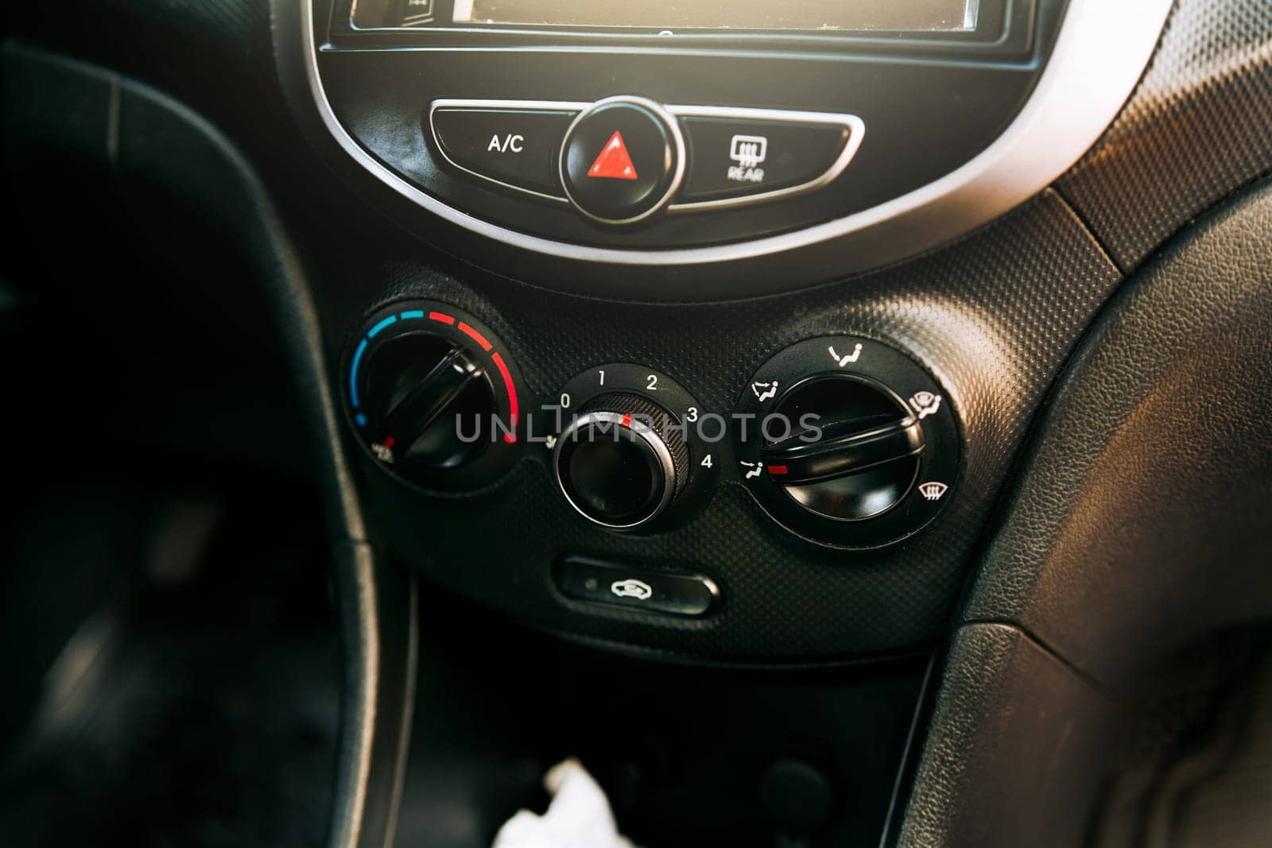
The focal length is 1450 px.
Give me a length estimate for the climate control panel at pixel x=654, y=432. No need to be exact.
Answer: 8 inches
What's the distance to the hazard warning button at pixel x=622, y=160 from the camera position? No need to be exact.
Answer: 17 inches
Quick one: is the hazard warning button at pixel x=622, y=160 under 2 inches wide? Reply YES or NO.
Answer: YES
